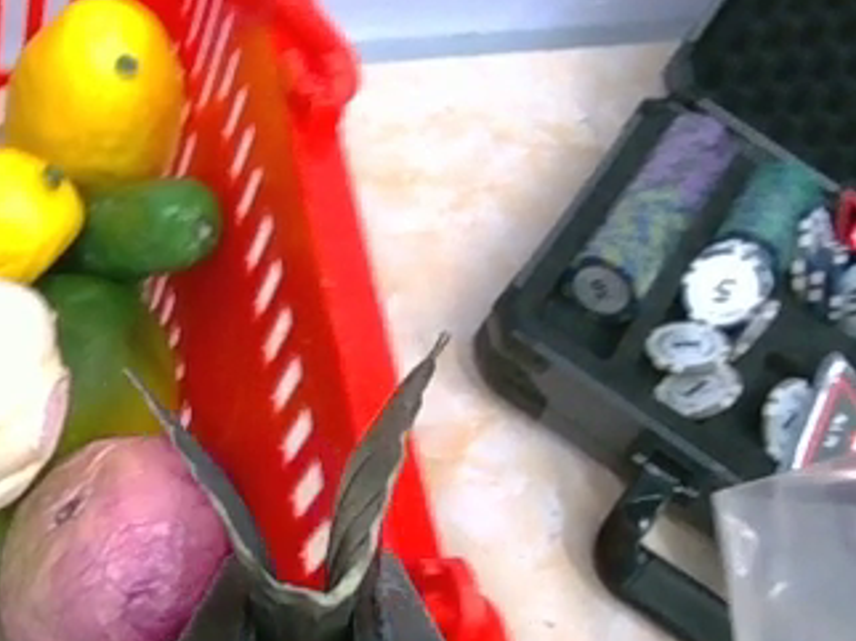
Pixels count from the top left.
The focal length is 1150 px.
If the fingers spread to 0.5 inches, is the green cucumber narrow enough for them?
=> No.
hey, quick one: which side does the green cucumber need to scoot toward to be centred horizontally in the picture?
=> Right.
